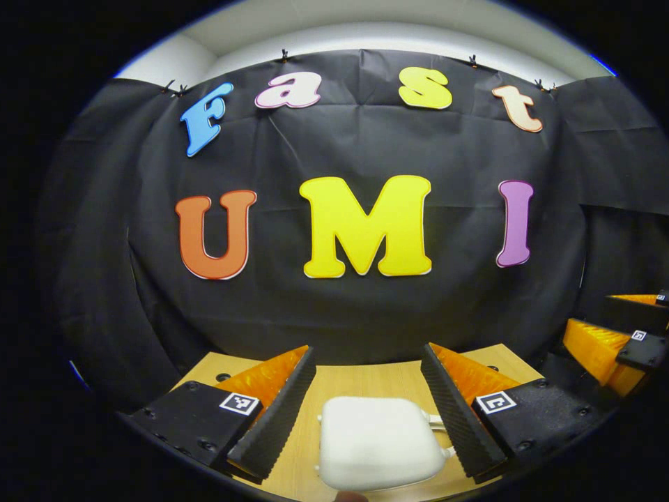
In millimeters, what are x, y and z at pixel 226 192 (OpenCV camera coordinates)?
(-335, -198, 606)

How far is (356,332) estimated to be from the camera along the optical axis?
604 millimetres

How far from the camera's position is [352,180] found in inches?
21.65

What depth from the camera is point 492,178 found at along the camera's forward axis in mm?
497

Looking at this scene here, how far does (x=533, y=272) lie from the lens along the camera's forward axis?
50.8 cm

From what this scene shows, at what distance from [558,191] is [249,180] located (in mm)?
1017

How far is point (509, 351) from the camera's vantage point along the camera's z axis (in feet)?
1.730

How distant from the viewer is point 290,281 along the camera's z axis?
1.970 feet

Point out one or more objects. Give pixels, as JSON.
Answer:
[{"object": "white suitcase", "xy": [375, 443]}]

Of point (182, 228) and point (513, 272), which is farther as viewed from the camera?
point (182, 228)

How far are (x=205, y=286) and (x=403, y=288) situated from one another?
614 millimetres

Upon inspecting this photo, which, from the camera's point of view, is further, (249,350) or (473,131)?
(249,350)

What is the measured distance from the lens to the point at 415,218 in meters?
0.536

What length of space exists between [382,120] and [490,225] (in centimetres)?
46.4

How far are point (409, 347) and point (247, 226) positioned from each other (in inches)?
24.82

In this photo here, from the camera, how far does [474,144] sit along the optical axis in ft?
1.634

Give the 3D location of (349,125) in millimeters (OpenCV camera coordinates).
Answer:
(26, -402, 541)
